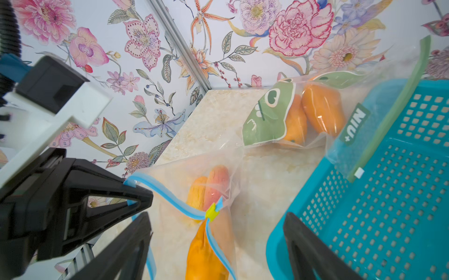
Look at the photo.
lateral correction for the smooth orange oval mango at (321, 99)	right: 18.9cm
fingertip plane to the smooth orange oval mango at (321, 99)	22.8cm
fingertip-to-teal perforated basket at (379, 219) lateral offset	right: 24.8cm
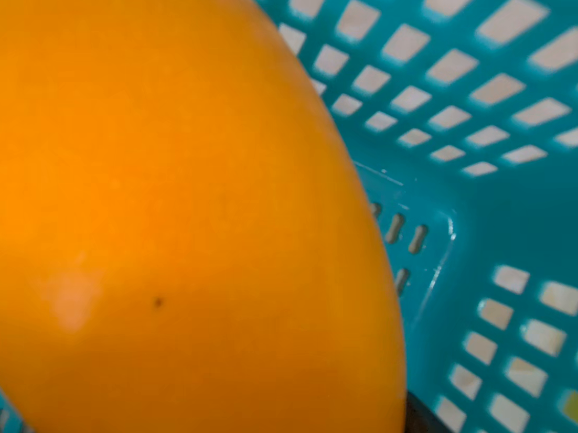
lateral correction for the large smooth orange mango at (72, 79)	left: 2.8cm
